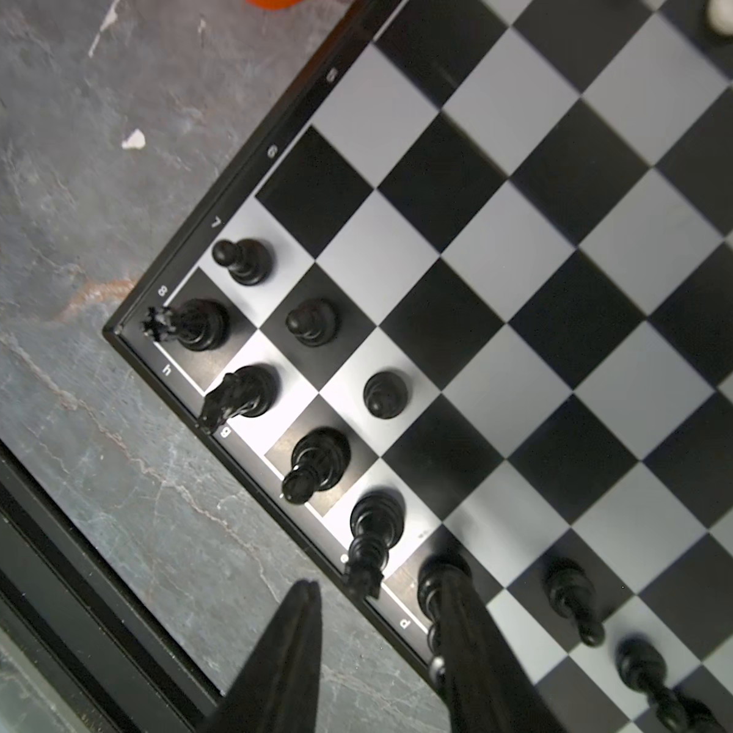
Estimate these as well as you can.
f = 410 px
> Which horizontal direction in the frame leads the tall black neighbour to the board at (631, 318)?
(A) left
(B) right
B
> Which vertical direction, in this photo, should the gripper move to close the distance between itself and the board at (631, 318)?
(A) down
(B) up
B
> Down or up: in the picture, where is the tall black neighbour compared with the board at (631, 318)?
(A) up
(B) down
B
> Would a 1.5 centimeters advance along the gripper axis move the fingertips beyond the level of the tall black neighbour?
(A) Yes
(B) No
B
